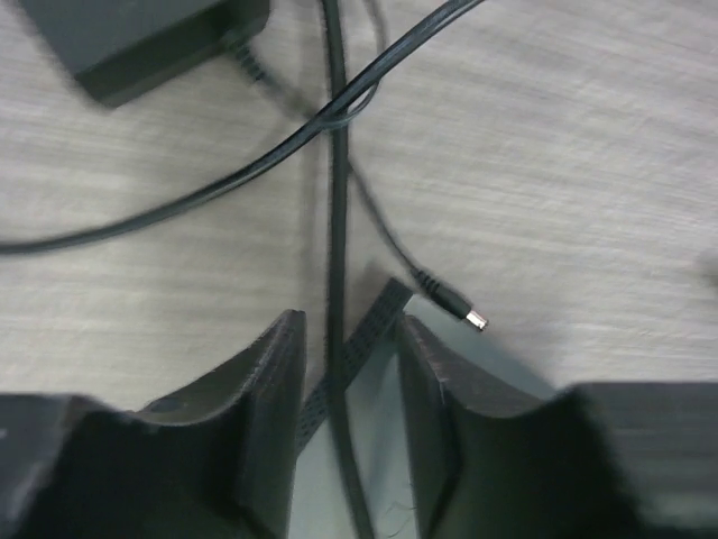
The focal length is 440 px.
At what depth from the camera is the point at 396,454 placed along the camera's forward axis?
6.77 inches

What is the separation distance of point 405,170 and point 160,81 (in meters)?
0.088

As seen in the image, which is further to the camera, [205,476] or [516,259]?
[516,259]

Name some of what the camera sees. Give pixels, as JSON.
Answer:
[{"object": "black cord", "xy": [334, 202]}]

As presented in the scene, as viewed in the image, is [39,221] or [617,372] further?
[617,372]

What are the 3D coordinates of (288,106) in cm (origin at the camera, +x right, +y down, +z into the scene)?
(-2.5, -5.8, 15.3)

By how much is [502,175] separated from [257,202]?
0.316 ft

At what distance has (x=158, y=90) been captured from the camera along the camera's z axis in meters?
0.144

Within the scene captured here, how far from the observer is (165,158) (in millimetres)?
148

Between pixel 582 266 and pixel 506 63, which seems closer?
pixel 506 63

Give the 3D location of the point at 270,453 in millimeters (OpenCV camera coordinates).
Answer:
(-18, 37, 90)

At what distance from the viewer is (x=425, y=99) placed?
0.163m

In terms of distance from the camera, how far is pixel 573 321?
198mm

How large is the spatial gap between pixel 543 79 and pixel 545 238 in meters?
0.064

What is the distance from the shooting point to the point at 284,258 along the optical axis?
6.46 inches

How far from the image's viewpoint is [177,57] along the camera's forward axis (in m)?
0.124

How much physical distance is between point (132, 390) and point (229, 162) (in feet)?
0.298

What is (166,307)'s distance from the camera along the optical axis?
15.8 cm
